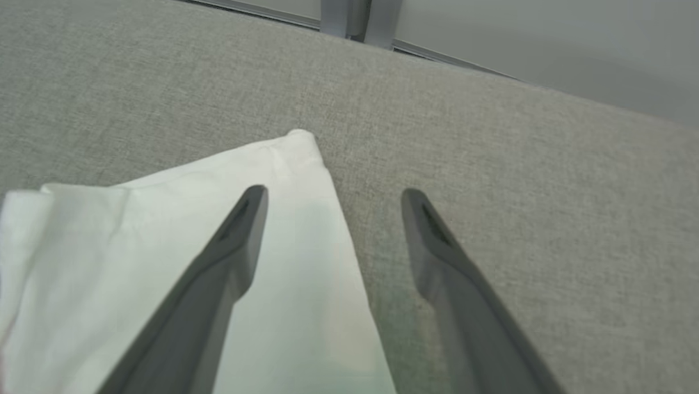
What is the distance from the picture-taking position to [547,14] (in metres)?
0.370

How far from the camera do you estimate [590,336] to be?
5.62 inches

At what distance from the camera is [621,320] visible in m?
0.146

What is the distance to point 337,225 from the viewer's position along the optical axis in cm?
14.5

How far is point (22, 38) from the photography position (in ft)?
0.542

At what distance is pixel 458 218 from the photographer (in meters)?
0.152

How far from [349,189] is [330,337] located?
6.0 cm

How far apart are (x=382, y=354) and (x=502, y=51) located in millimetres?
441

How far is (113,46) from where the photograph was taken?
16.9cm

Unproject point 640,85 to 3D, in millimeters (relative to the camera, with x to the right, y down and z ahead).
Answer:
(373, -143, 428)

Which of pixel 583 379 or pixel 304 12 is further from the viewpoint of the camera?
pixel 304 12

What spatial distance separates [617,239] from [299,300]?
0.146 metres

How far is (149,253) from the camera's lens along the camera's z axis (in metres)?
0.130

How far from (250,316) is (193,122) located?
91mm

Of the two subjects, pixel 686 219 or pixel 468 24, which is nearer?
pixel 686 219

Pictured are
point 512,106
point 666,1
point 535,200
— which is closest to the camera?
point 535,200

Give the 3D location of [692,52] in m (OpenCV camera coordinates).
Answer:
(0.381, -0.159, 0.362)

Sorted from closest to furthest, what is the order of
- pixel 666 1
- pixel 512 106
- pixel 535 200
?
pixel 535 200
pixel 512 106
pixel 666 1

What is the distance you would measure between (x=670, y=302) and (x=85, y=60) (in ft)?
0.987

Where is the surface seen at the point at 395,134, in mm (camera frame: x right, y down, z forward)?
(22, -31, 165)

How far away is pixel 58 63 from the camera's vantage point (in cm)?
16.1

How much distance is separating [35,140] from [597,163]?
0.884ft

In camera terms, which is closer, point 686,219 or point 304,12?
point 686,219
